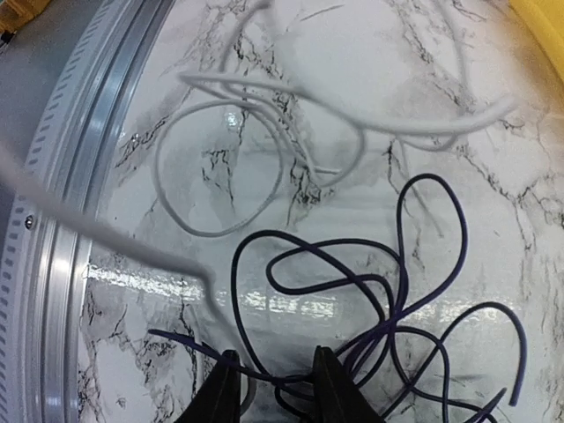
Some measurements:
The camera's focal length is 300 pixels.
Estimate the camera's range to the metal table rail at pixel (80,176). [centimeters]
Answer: 17.0 centimeters.
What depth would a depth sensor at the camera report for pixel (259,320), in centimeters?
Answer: 11.3 centimeters.
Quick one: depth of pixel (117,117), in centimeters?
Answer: 17.6 centimeters.
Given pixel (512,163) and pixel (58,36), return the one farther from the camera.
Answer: Pixel (58,36).
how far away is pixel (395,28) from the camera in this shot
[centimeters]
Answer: 13.7 centimeters.
